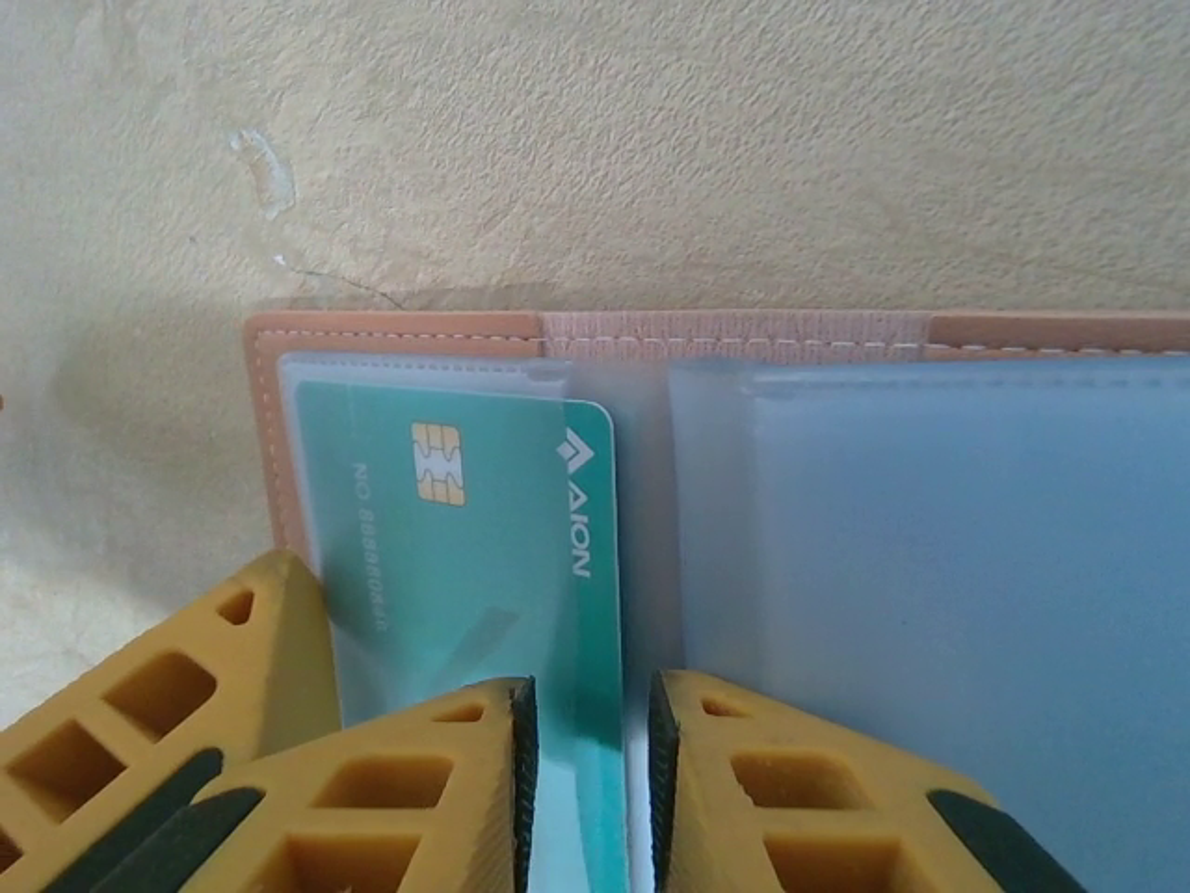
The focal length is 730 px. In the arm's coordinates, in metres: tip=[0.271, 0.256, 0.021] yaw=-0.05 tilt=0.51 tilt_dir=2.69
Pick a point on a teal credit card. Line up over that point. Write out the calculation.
Teal credit card: at (460, 510)
Spot straight below the gripper: (610, 689)
Offset right in the picture: about -0.022 m
Offset up in the picture: about 0.023 m
Picture right, in the arm's axes = (cos(yaw), sin(yaw)) = (cos(-0.05), sin(-0.05)) = (0.999, -0.050)
Picture up, in the arm's axes = (-sin(yaw), cos(yaw)) = (0.050, 0.999)
Move = offset right * picture right + offset up * picture up = -0.022 * (0.999, -0.050) + 0.023 * (0.050, 0.999) = (-0.021, 0.024) m
Target = tip + move = (0.271, 0.256) + (-0.021, 0.024) = (0.250, 0.280) m
Distance to move = sqrt((-0.021)^2 + 0.024^2) = 0.032 m
Lined up before moving (within 0.02 m)? 0.032 >= 0.02, so no
